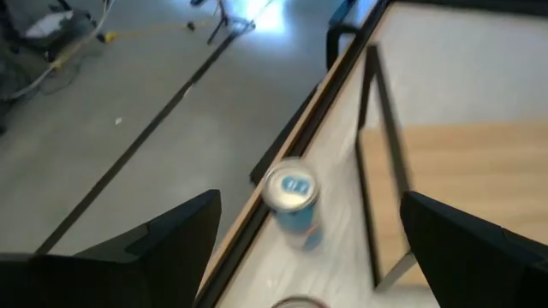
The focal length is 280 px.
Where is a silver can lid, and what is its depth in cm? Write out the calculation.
Position in the image: (292, 186)
Edges: (266, 201), (312, 171)
Size in pixels = √((312 - 266)² + (201 - 171)²) = 55 px
Physical size ≈ 4.9 cm
Depth = focal length × physical size / size in pixels = 280 × 4.9 / 55 = 24.9 cm
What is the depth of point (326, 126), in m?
0.448
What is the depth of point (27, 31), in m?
2.507
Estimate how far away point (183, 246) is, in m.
0.078
